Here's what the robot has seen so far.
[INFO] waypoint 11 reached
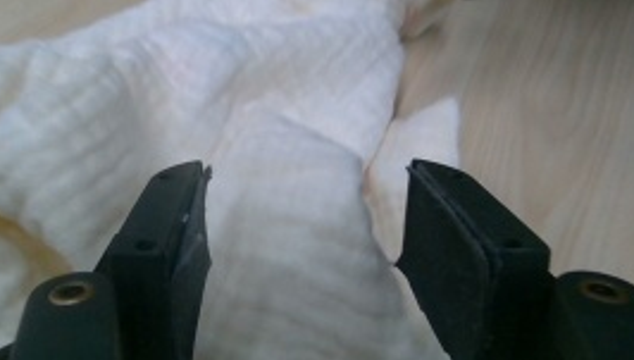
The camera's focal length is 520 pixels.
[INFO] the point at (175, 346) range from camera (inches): 2.9
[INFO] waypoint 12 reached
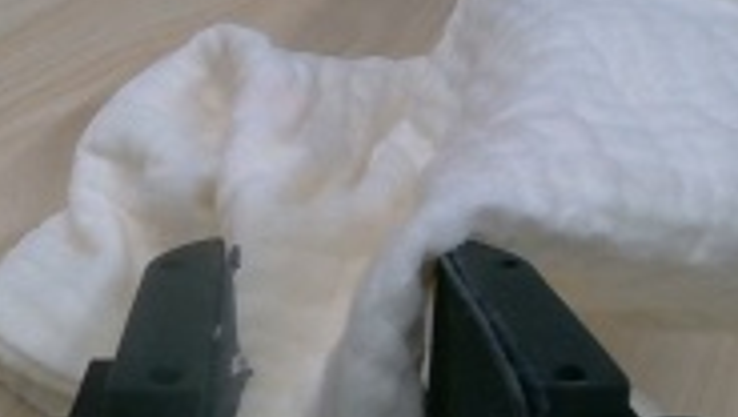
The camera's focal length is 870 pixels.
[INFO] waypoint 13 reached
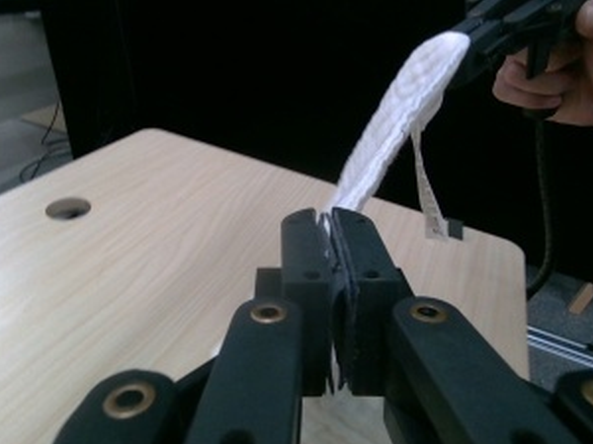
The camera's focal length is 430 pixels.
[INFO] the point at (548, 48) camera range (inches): 10.0
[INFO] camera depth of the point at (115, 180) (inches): 22.0
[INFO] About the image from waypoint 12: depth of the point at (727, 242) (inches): 5.2
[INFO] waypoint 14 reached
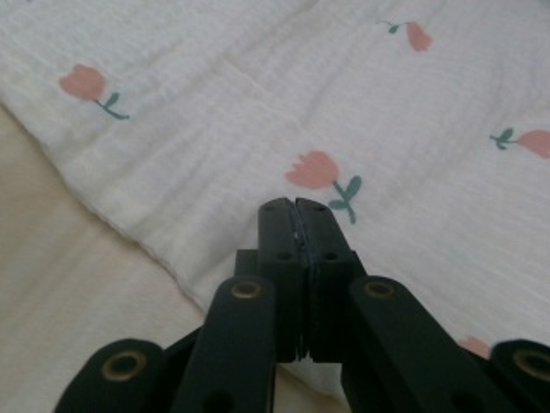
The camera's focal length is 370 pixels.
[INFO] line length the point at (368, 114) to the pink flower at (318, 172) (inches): 1.5
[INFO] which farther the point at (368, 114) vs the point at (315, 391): point at (368, 114)
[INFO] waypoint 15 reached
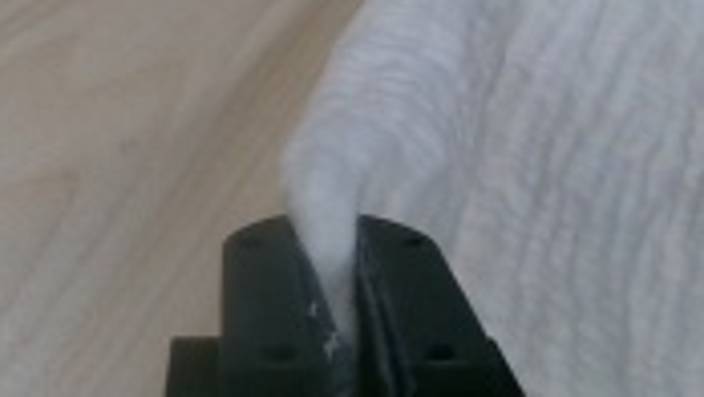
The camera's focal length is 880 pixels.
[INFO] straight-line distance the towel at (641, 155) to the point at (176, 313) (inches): 5.1
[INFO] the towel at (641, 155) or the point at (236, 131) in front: point at (236, 131)
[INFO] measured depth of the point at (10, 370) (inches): 5.6
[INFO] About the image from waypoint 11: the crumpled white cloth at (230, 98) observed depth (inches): 6.5
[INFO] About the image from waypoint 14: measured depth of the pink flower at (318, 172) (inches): 5.2
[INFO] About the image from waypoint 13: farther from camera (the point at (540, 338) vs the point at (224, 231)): point at (540, 338)
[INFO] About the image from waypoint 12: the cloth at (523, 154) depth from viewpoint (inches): 5.1
